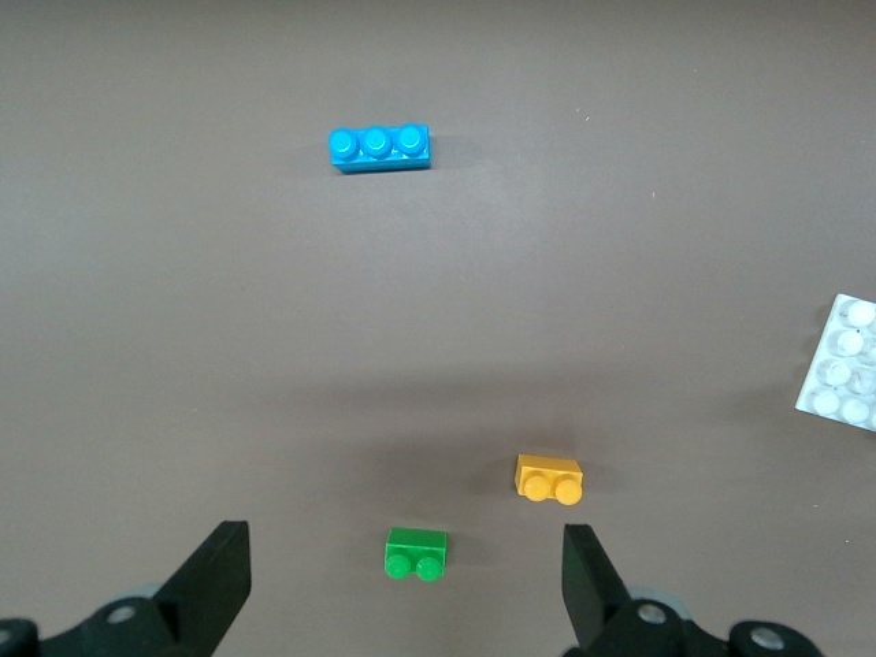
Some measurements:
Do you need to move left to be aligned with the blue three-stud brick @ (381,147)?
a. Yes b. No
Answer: a
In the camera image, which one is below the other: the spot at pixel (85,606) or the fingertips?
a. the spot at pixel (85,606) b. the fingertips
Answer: a
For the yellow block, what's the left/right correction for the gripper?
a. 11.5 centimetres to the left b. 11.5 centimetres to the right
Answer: b
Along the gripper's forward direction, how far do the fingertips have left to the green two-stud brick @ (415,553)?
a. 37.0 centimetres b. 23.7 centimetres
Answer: a
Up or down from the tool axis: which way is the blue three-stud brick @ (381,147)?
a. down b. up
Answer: b
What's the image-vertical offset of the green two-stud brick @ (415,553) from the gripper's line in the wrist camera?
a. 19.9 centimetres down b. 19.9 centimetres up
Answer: a
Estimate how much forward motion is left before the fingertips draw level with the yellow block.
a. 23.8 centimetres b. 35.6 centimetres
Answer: b
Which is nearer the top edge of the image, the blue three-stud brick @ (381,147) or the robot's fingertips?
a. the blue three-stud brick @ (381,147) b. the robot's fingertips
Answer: a
